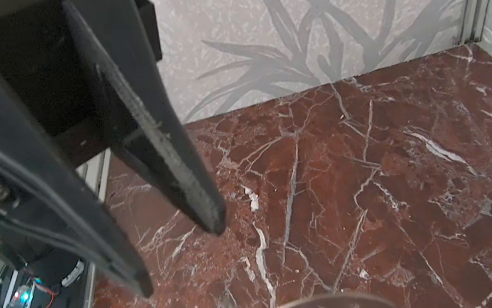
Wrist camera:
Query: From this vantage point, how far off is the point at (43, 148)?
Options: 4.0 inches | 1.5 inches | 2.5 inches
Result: 4.0 inches
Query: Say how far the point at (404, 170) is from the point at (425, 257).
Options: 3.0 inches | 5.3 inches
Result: 5.3 inches
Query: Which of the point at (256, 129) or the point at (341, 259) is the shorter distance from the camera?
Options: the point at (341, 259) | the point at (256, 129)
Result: the point at (341, 259)
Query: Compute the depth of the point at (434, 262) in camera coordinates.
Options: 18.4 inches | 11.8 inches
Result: 18.4 inches
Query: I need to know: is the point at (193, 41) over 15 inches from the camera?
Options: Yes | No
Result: Yes
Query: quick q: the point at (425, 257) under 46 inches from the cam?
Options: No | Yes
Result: Yes
